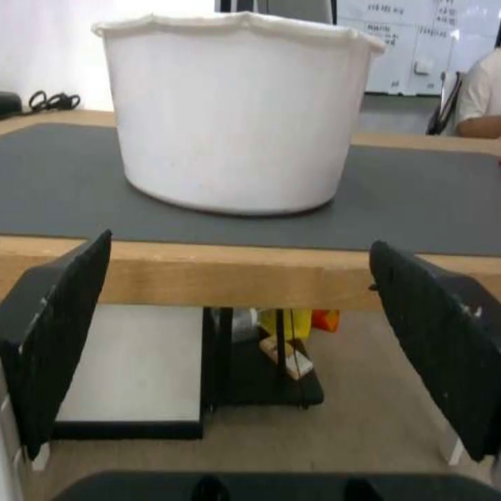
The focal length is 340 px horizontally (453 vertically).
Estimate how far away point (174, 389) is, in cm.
106.1
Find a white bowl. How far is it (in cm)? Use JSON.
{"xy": [238, 105], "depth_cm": 21.3}
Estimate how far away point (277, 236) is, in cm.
22.4
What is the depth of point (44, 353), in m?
0.09
